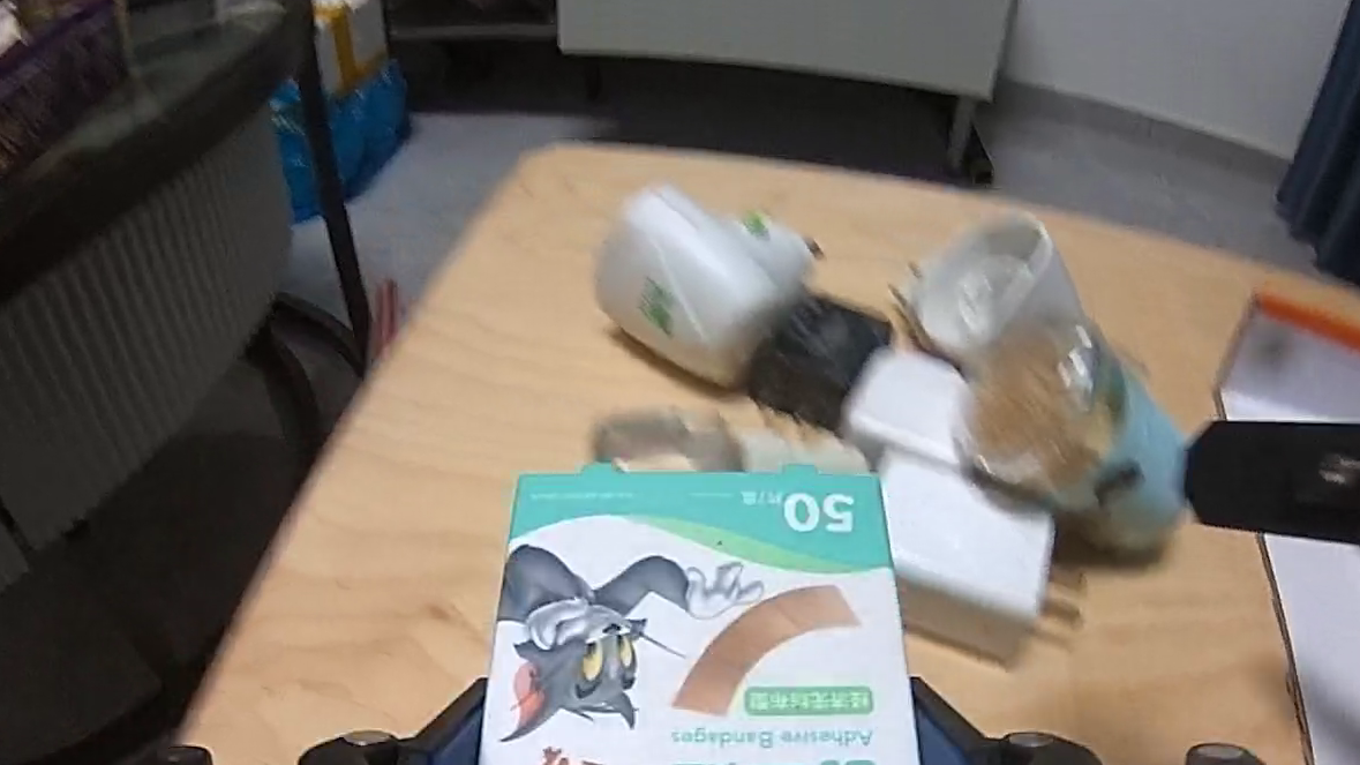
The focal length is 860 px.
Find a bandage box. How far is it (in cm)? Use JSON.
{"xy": [699, 695], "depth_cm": 13.3}
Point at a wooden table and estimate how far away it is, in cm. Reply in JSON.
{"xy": [474, 429], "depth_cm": 27.2}
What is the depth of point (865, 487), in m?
0.16
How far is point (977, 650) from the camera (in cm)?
22.3
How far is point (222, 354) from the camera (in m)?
0.50
